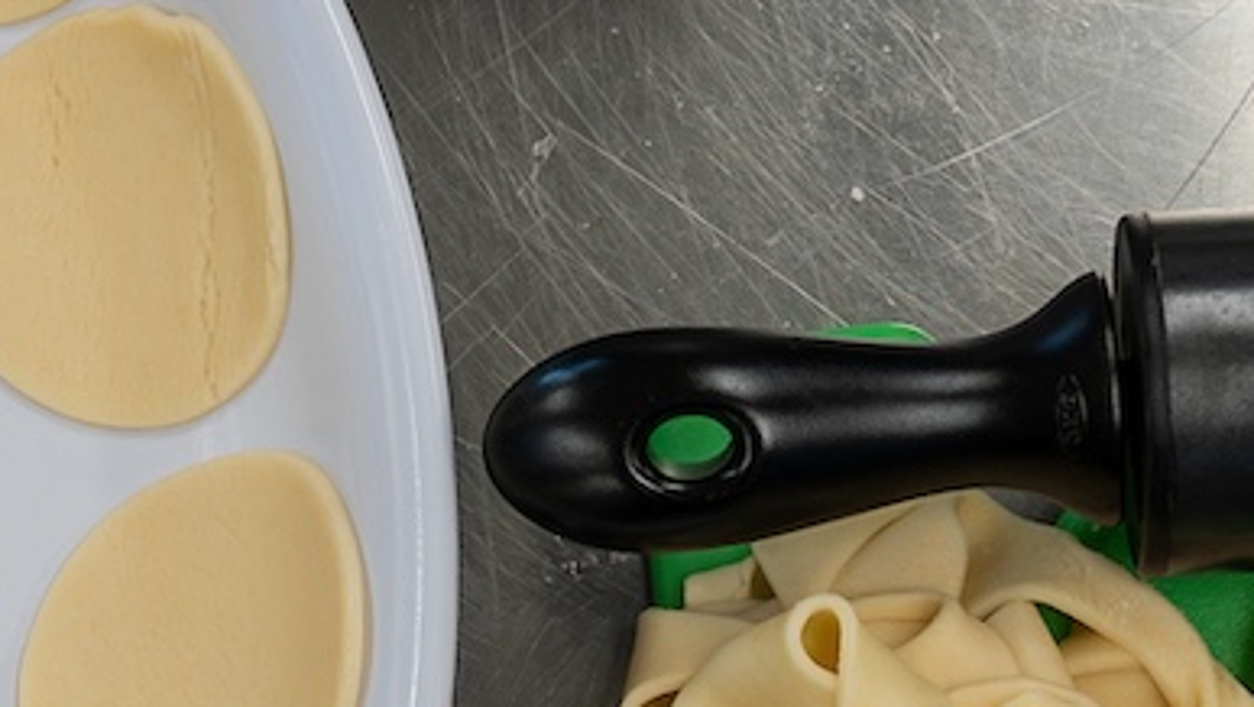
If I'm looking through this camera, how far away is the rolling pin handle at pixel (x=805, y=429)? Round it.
0.56 meters
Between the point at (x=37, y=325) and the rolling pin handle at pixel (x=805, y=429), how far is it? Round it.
0.14 meters
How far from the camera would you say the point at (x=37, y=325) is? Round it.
0.60 meters
